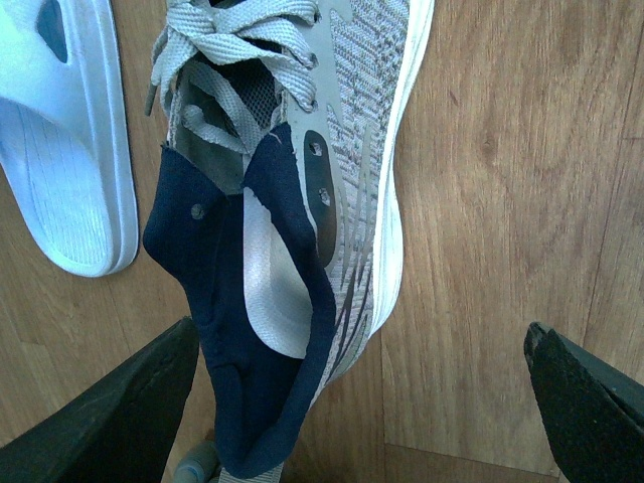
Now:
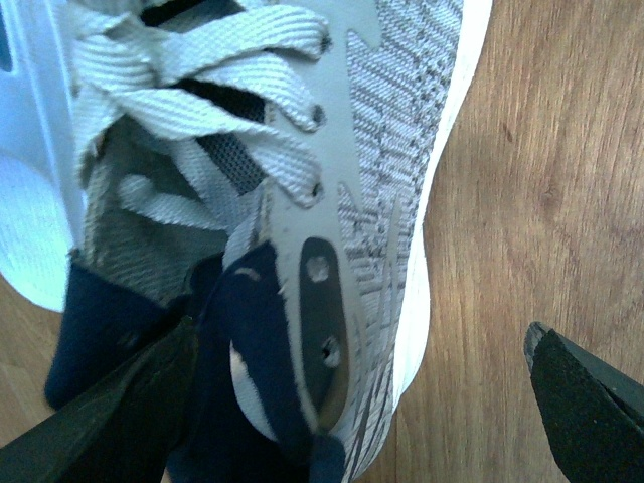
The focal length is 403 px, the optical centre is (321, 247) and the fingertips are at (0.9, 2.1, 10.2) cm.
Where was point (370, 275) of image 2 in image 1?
[349, 171]
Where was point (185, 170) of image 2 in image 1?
[224, 105]
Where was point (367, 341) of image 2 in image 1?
[349, 218]
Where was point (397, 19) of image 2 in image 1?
[363, 4]
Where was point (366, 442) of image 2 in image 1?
[352, 320]
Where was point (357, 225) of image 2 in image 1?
[340, 134]
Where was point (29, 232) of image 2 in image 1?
[64, 205]
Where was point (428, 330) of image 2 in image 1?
[402, 264]
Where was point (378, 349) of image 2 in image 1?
[358, 236]
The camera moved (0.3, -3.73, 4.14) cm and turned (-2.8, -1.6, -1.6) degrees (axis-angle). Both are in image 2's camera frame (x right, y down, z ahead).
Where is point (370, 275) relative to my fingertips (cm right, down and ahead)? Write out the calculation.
Match in image 1: (349, 171)
Lens distortion: small
Without the rotation = (349, 171) rotated by (2.8, 1.6, 1.6) degrees = (363, 151)
Parallax in y = 151 - 275 = -124 px
Pixels from centre = 151 - 247 = -96 px
Depth = (focal length * move down - pixels from centre * move ahead) / parallax = (403 * (-3.73) - (-96) * 4.14) / (-124) = (-1503.19 - (-397.44)) / (-124) = -1105.75 / (-124) = 8.9 cm
Right of the camera = (x - centre x) * depth / focal length = (370 - 321) * 8.9 / 403 = 1.1 cm
Down from the camera = (y - centre y) * depth / focal length = (275 - 247) * 8.9 / 403 = 0.6 cm
From the fingertips = (right, down, depth) - fingertips = (1.1, 0.6, 8.9) - (0.9, 2.1, 10.2) = (0.2, -1.5, -1.3) cm
Would the fingertips close on that exact spot? no
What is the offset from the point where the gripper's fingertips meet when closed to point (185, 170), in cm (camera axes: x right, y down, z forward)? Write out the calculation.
Match in image 1: (224, 105)
Lens distortion: small
Without the rotation = (224, 105) rotated by (2.8, 1.6, 1.6) degrees = (238, 81)
Parallax in y = 81 - 170 = -89 px
Pixels from centre = 81 - 247 = -166 px
Depth = (focal length * move down - pixels from centre * move ahead) / parallax = (403 * (-3.73) - (-166) * 4.14) / (-89) = (-1503.19 - (-687.24)) / (-89) = -815.95 / (-89) = 9.2 cm
Right of the camera = (x - centre x) * depth / focal length = (185 - 321) * 9.2 / 403 = -3.1 cm
Down from the camera = (y - centre y) * depth / focal length = (170 - 247) * 9.2 / 403 = -1.8 cm
From the fingertips = (right, down, depth) - fingertips = (-3.1, -1.8, 9.2) - (0.9, 2.1, 10.2) = (-4.0, -3.9, -1.0) cm
Would the fingertips close on that exact spot? no
